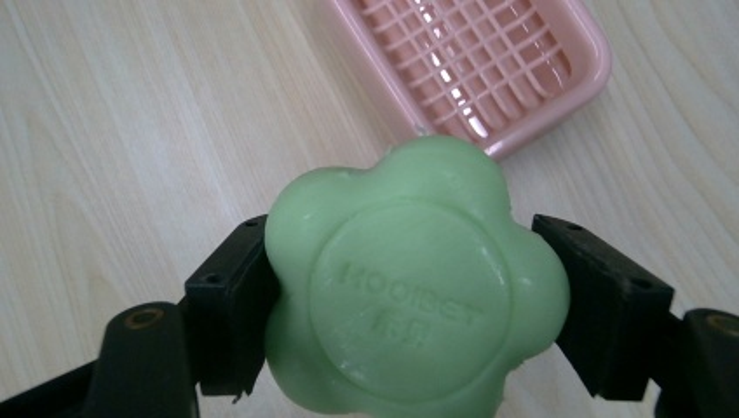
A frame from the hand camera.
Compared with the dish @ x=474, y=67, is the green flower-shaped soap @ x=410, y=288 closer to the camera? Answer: yep
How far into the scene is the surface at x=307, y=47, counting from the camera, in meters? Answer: 0.184 meters
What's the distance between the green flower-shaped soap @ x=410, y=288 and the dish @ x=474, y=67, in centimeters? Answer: 13.0 centimeters
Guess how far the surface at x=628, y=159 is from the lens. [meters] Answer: 0.175 meters
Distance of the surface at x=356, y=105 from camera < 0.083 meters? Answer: nope
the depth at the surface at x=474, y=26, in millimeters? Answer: 166 millimeters
